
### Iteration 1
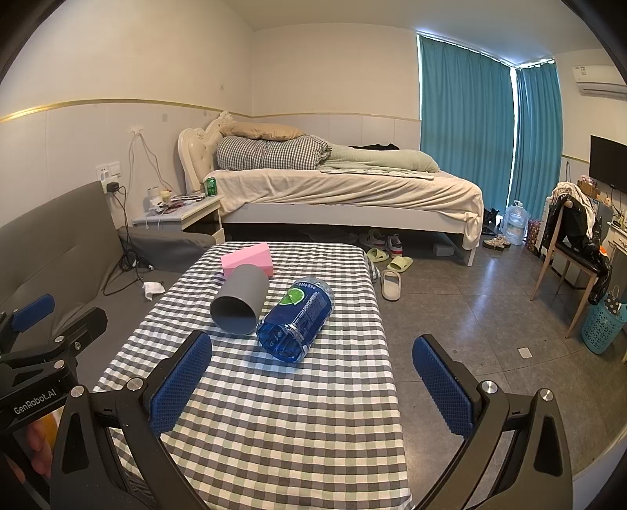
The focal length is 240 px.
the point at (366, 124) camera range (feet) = 8.2
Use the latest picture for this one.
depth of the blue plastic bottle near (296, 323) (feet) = 0.9
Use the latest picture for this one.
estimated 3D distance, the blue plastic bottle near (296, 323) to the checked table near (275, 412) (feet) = 0.3

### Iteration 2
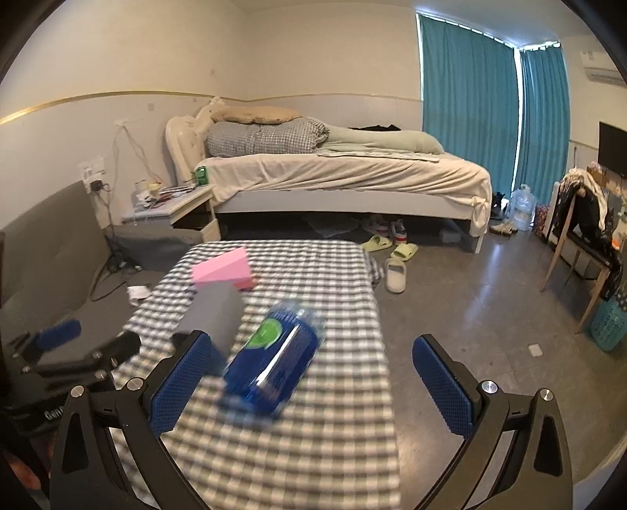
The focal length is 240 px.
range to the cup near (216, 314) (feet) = 0.8

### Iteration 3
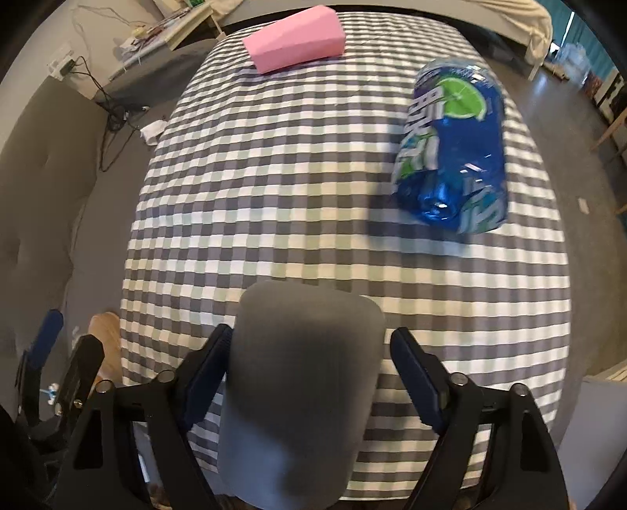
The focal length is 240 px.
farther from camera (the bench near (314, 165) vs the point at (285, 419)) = bench near (314, 165)
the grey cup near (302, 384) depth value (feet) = 0.3
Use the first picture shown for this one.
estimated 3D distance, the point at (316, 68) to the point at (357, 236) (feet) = 7.2

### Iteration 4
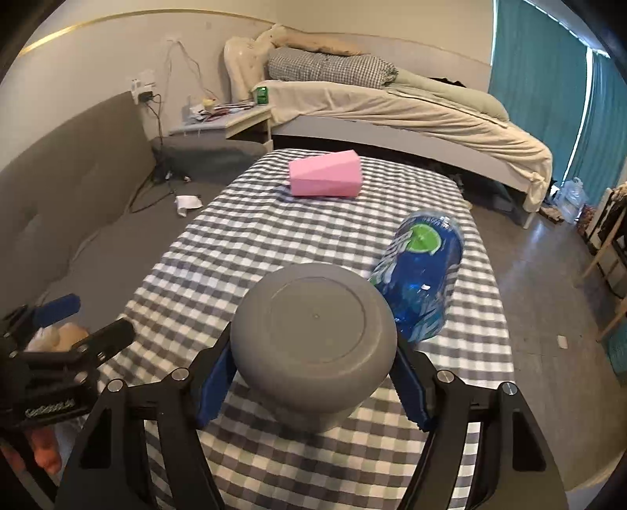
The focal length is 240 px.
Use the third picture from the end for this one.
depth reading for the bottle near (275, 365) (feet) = 0.6
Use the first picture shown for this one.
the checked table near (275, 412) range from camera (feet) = 0.7

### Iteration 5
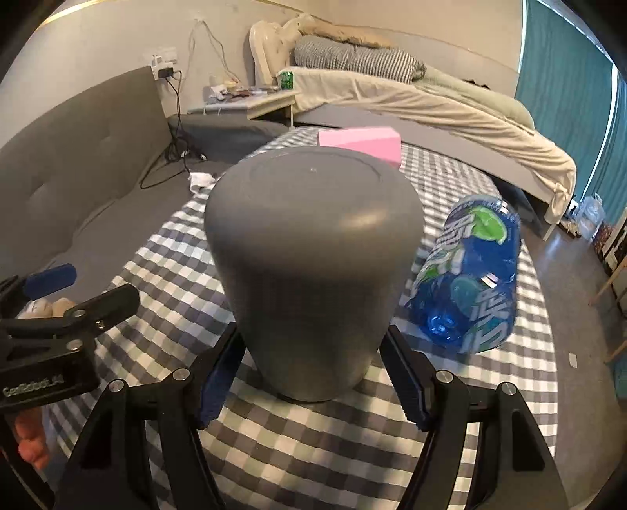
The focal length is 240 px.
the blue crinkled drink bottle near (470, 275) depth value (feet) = 0.3
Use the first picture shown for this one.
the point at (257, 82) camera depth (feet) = 7.7
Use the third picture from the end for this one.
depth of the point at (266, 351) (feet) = 0.3
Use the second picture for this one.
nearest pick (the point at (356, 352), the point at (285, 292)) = point at (356, 352)
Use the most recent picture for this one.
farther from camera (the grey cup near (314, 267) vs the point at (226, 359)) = point at (226, 359)
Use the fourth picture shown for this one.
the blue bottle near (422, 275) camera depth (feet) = 0.5
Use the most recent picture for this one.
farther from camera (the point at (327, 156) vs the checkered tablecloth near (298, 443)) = checkered tablecloth near (298, 443)
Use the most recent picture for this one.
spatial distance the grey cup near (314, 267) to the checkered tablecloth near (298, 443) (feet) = 0.3
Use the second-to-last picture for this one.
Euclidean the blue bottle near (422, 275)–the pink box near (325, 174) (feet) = 0.7
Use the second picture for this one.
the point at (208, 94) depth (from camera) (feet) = 5.3
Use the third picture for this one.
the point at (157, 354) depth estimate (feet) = 0.5
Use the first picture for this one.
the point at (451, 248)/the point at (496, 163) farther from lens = point at (496, 163)
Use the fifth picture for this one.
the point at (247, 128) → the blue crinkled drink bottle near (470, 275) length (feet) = 2.5
